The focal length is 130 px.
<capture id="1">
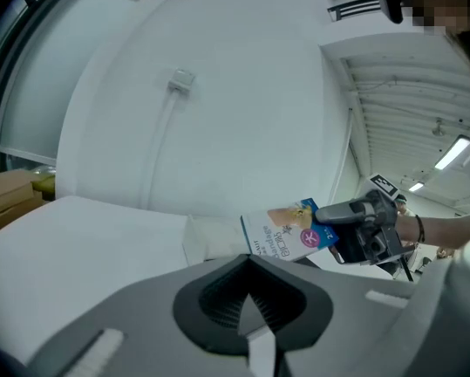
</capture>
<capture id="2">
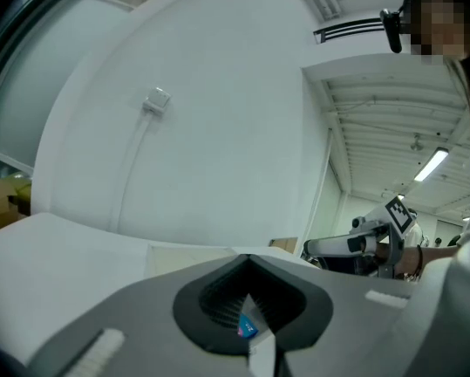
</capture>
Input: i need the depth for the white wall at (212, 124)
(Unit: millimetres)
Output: 594
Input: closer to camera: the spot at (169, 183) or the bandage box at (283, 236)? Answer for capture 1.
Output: bandage box at (283, 236)
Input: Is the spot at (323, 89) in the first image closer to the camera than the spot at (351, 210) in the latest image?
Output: Yes.
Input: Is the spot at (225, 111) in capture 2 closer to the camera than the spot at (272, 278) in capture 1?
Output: No.
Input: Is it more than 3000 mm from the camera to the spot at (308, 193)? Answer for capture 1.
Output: No.
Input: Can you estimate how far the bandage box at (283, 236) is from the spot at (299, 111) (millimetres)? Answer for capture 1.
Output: 973
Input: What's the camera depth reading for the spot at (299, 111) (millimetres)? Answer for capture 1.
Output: 798
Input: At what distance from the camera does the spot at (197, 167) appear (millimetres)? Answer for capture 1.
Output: 558
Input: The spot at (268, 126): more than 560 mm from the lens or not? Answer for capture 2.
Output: Yes.
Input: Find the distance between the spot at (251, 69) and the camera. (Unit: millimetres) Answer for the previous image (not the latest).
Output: 541
